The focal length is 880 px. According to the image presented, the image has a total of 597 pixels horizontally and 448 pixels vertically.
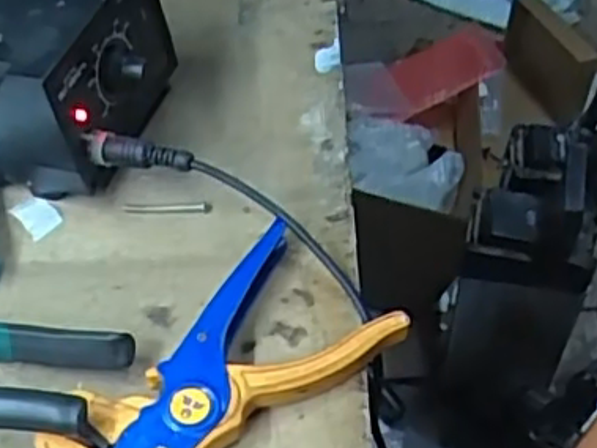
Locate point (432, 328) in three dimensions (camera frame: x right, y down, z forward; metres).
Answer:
(0.201, 0.158, 1.334)

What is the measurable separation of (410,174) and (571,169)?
39.8 centimetres

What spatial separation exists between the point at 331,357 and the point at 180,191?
0.453 feet

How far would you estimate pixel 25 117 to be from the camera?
1.451 ft

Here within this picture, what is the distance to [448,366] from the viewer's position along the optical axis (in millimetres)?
1109

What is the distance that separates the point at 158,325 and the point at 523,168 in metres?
0.621

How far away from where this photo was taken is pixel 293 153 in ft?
1.657

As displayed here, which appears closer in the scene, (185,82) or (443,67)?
(185,82)

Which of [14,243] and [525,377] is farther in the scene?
[525,377]

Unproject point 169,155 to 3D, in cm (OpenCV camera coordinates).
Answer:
(-6.6, -3.5, 45.1)

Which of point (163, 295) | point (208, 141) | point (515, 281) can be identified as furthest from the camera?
point (515, 281)

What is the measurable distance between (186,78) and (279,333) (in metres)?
0.197

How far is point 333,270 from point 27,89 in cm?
17.4

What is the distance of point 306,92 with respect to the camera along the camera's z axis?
0.537 m

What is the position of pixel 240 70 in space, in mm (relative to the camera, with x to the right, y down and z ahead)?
(-36, -95, 549)

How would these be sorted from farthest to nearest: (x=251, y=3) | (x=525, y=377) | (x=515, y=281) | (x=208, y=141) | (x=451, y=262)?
1. (x=451, y=262)
2. (x=525, y=377)
3. (x=515, y=281)
4. (x=251, y=3)
5. (x=208, y=141)

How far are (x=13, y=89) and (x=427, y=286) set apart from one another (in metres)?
0.908

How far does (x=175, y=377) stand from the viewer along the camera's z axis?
392 mm

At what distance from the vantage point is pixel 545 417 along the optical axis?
1.006 metres

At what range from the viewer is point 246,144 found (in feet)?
1.656

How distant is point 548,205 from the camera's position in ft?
3.029

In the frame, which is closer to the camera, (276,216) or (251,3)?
(276,216)

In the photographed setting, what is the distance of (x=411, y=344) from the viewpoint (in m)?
1.324
